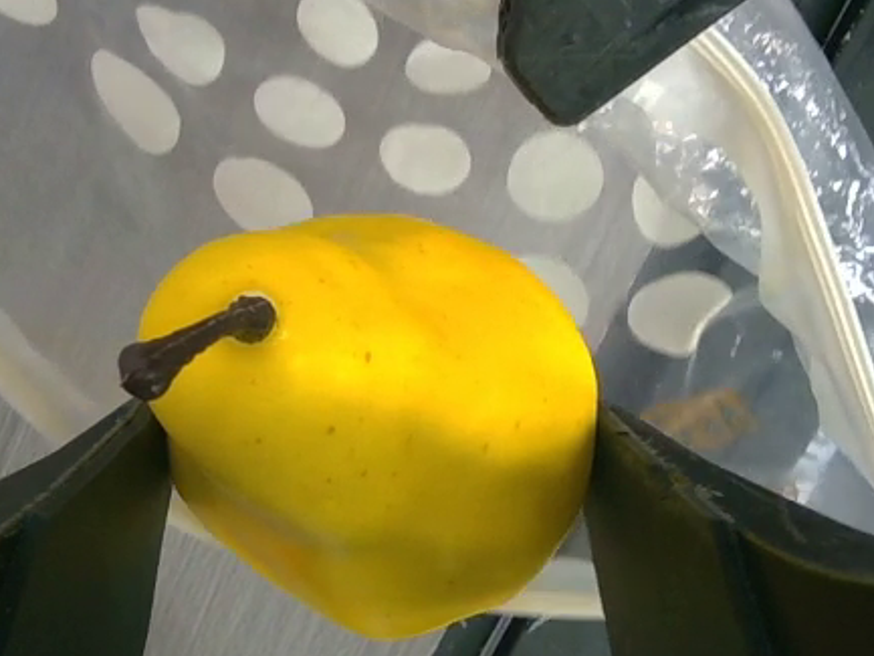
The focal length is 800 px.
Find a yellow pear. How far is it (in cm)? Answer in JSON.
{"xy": [368, 386], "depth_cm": 10.9}
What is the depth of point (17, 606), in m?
0.083
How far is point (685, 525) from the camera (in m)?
0.096
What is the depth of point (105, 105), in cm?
29.7
